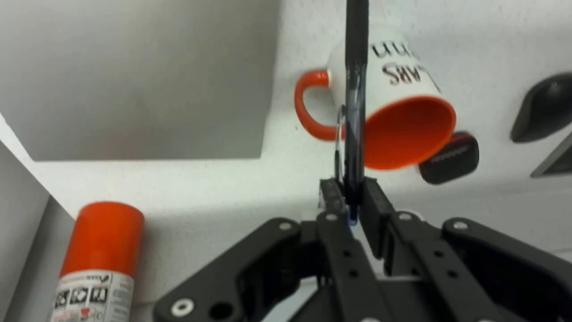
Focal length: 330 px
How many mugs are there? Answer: There is one mug.
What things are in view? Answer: Mug, pen-like object, orange-topped container, grey panel, black gripper
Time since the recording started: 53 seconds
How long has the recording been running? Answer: It has been running for 53 seconds.
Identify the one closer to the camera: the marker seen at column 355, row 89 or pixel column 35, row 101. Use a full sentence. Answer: Between the marker seen at column 355, row 89 and pixel column 35, row 101, the one closer to the camera is the marker seen at column 355, row 89.
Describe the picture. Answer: A black gripper holds a slim dark pen-like object over a white surface, with a white mug with an orange inside lying on its side and an orange-topped container nearby.
